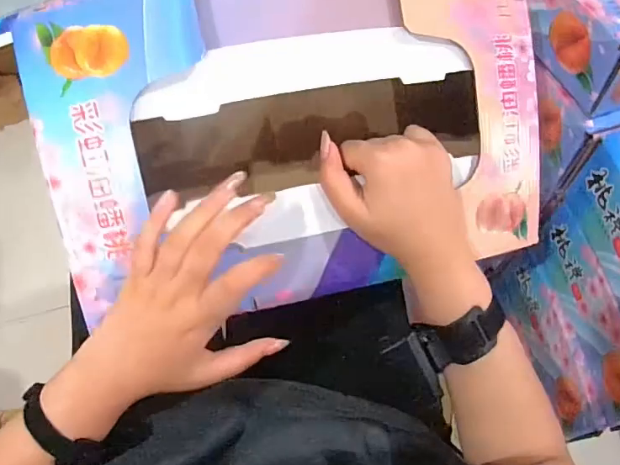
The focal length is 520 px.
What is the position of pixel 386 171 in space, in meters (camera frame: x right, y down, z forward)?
(0.054, -0.042, 0.355)

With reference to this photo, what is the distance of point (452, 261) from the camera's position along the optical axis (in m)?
0.36

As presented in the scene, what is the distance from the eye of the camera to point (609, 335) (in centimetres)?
47.7

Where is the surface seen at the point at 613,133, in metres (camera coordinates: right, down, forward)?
(0.295, -0.093, 0.424)

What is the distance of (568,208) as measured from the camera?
0.51 metres

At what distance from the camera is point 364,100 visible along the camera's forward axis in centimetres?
46.2

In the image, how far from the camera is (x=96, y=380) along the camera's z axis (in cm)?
30.4

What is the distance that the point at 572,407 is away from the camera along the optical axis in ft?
1.78

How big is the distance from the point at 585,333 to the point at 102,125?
528 millimetres

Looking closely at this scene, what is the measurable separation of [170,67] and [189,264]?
12.9 centimetres

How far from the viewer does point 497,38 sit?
37.5cm

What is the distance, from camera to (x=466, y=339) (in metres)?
0.36

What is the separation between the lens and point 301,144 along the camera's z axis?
0.46m

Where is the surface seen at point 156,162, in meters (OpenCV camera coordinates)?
(-0.130, -0.061, 0.427)
